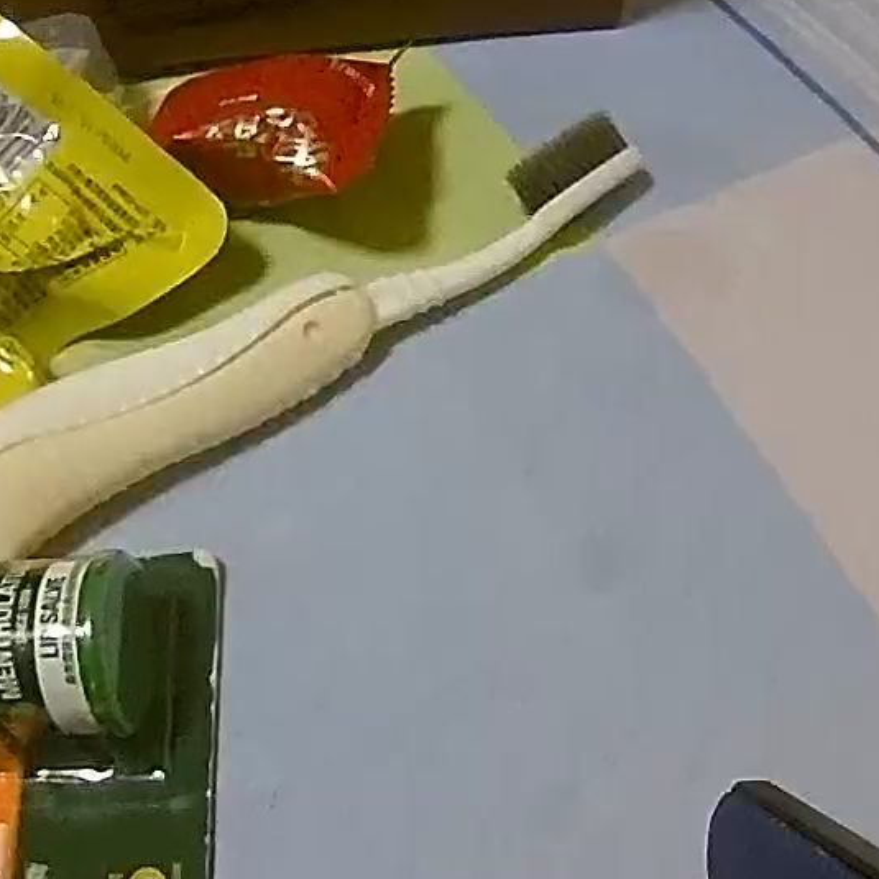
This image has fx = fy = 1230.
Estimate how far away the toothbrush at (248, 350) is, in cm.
23.5
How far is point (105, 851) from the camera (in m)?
0.20
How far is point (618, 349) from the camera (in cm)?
24.2
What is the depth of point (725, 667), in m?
0.20
